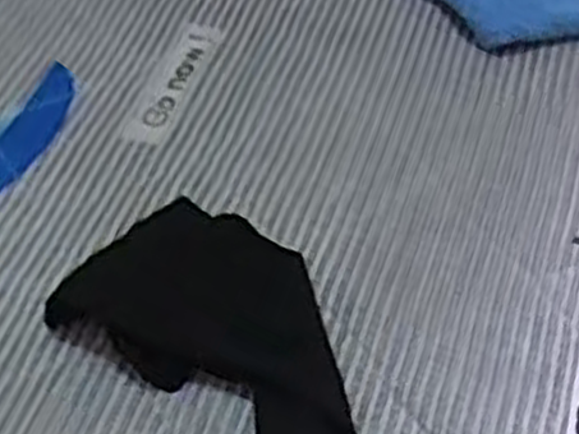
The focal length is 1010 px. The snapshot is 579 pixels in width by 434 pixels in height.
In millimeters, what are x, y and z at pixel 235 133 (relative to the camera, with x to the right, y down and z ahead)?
(-35, -56, 700)

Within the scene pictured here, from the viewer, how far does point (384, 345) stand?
55.8 cm

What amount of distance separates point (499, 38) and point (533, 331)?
261 mm

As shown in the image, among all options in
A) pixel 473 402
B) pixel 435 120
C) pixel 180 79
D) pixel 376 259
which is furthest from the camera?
pixel 180 79

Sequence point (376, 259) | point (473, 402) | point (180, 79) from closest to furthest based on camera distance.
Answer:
1. point (473, 402)
2. point (376, 259)
3. point (180, 79)

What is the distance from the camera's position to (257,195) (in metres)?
0.657

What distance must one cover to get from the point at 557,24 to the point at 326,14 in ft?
0.566

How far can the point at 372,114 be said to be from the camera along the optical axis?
2.250 ft

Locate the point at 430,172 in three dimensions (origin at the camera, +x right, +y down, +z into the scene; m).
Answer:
(0.089, -0.028, 0.641)

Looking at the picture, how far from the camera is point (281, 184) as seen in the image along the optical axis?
25.75 inches

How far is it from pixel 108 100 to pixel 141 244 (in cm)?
18.0

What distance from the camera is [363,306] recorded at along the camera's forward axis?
0.573 metres

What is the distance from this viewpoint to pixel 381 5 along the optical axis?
79.2 centimetres

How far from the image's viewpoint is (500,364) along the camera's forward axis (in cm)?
54.4

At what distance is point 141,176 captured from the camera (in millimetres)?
680

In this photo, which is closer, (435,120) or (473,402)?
(473,402)

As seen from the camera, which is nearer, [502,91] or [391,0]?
[502,91]

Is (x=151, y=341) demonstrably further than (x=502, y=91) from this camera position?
No

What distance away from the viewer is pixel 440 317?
564 mm

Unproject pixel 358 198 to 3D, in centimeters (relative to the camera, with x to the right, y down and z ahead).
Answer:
(4.3, -1.2, 63.3)

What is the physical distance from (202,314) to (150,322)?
0.028m

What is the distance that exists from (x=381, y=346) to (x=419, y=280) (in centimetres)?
5.2

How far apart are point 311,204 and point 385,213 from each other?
0.047 m
